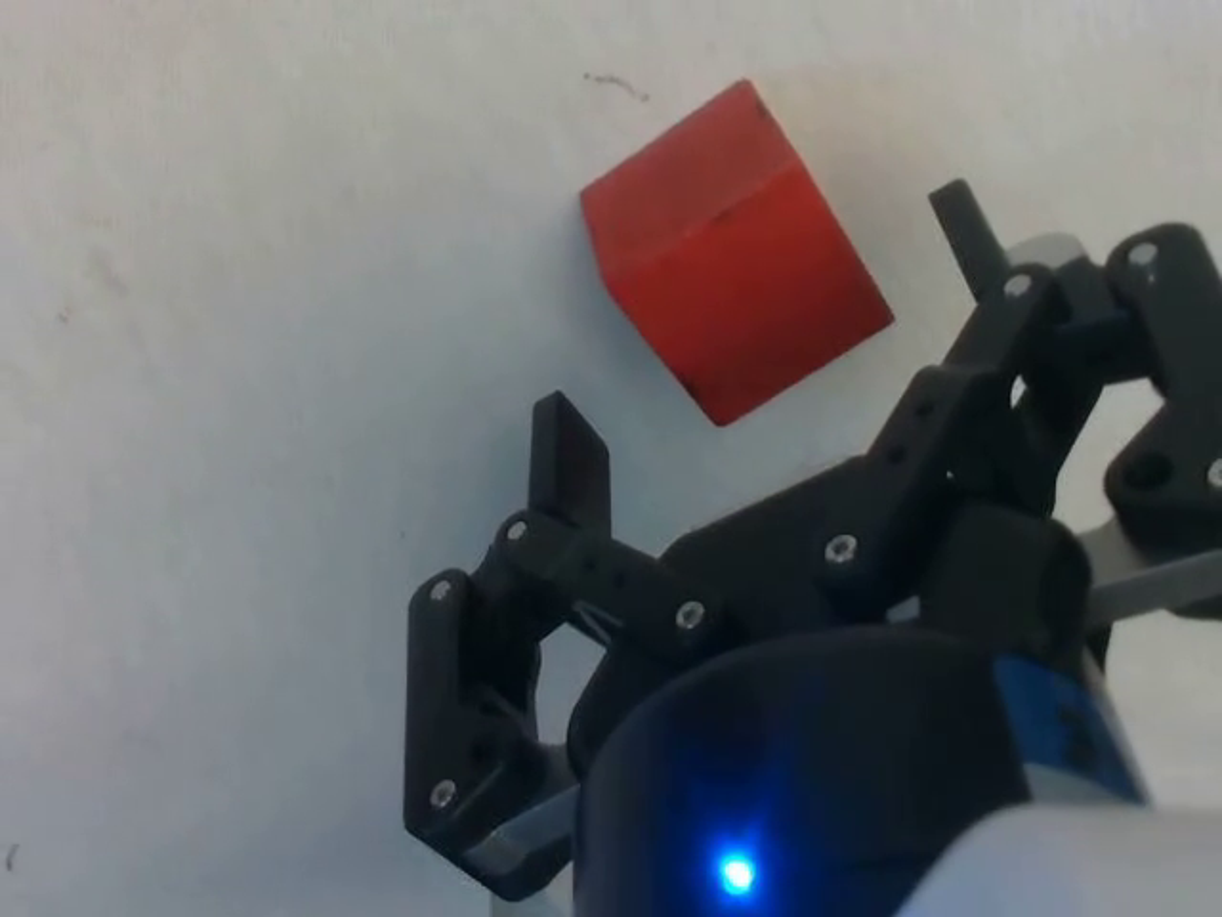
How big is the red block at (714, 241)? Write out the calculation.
Physical size ≈ 6.7 cm
Edge pixels: (653, 142), (800, 378)
Size in pixels = sqrt((800 - 653)^2 + (378 - 142)^2) = 278 px
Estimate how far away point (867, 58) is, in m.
0.277
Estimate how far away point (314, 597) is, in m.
0.353
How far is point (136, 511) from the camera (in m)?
0.325
